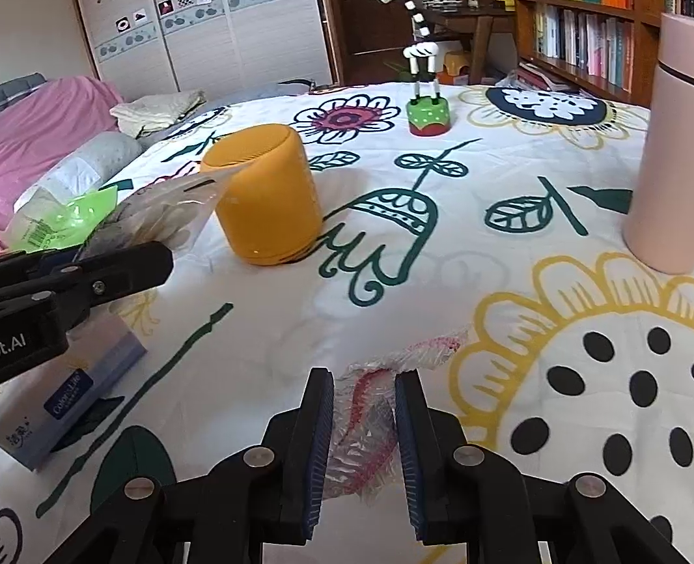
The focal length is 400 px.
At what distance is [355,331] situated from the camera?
0.728 feet

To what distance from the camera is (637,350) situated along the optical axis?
0.170 m

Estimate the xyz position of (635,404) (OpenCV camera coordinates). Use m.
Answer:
(0.138, 0.060, 0.150)

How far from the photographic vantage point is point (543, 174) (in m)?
0.302

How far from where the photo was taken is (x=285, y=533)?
6.5 cm

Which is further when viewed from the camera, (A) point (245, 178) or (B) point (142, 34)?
(B) point (142, 34)

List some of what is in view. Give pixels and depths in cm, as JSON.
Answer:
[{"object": "wardrobe", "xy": [196, 12], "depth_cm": 280.3}]

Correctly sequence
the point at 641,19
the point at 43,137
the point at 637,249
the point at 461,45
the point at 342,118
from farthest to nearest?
the point at 461,45 > the point at 43,137 > the point at 641,19 > the point at 342,118 > the point at 637,249

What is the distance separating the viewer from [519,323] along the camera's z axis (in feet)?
0.667

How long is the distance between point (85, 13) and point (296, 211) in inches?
166.64

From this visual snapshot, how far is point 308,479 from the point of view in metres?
0.076

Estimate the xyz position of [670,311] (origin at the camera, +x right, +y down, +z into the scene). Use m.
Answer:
(0.191, 0.019, 0.180)

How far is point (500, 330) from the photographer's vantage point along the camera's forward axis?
20.2 cm

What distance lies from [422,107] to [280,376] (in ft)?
0.999

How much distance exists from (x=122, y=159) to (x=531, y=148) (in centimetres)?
177.4

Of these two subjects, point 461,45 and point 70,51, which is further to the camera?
point 70,51

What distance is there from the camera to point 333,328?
227 mm

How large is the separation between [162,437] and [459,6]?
89.19 inches
